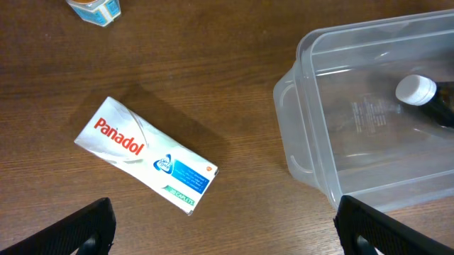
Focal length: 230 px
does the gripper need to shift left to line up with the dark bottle no
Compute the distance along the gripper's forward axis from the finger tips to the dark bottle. roughly 161 mm
